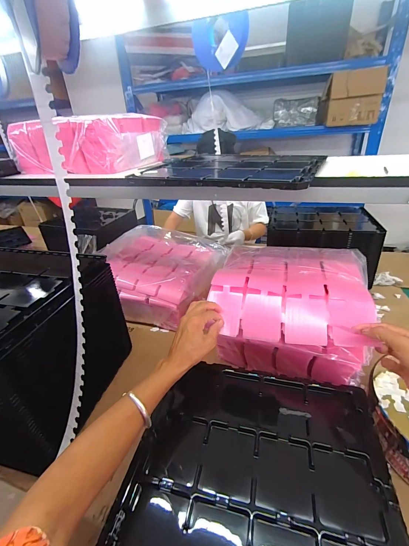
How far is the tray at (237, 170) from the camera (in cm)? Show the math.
Endpoints: (127, 176), (314, 177)
Physical size ≈ 41.7 cm
Size in pixels = √((314 − 127)² + (177 − 176)²) = 187 px
Focal length ≈ 260 px
Depth = focal length × physical size ÷ size in pixels = 260 × 41.7 ÷ 187 = 58.0 cm
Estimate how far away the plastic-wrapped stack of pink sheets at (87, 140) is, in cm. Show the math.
Endpoints: (12, 149), (165, 140)
Physical size ≈ 46.9 cm
Size in pixels = √((165 − 12)² + (149 − 140)²) = 153 px
Depth = focal length × physical size ÷ size in pixels = 260 × 46.9 ÷ 153 = 79.7 cm
